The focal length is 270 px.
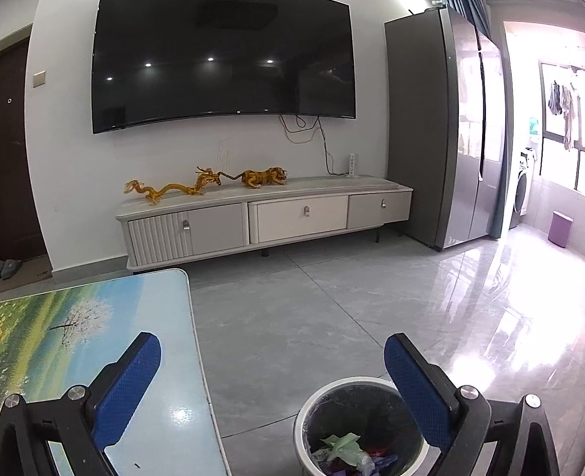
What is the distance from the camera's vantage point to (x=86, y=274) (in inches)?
50.09

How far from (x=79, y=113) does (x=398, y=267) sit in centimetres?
201.0

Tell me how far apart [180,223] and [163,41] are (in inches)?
39.04

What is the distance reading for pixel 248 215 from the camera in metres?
1.324

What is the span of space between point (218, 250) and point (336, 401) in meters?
1.010

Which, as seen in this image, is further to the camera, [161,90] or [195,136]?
[195,136]

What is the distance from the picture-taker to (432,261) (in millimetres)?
1566

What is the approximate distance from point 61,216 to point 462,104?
250.7cm

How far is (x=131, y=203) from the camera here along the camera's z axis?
1.226 m

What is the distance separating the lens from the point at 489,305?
3.653ft

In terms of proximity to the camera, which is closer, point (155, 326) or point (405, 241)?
point (155, 326)

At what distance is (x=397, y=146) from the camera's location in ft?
6.085

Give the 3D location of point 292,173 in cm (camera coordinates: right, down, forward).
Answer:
(0.6, -41.3, 168.1)

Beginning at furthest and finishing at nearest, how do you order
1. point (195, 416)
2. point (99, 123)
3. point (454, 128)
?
point (454, 128)
point (99, 123)
point (195, 416)

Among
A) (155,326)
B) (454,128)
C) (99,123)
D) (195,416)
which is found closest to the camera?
(195,416)

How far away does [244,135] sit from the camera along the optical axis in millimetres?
1455

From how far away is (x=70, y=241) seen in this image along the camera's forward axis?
1.183 metres

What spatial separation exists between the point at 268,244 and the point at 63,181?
1.247 m

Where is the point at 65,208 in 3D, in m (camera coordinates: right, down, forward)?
(-1.271, -0.202, 1.112)

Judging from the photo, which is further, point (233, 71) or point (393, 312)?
point (233, 71)

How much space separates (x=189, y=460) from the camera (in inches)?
6.26

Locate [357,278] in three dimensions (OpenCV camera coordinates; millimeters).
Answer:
(342, 209, 1371)

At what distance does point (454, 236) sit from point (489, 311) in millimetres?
730
